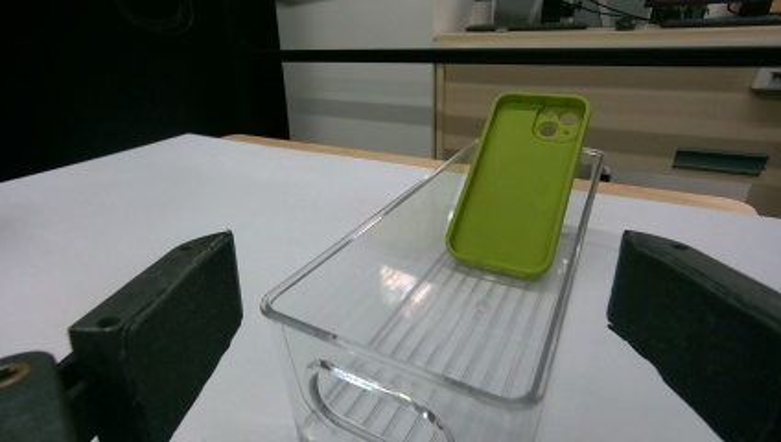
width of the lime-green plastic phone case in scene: 74 millimetres
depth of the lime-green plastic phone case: 291 millimetres
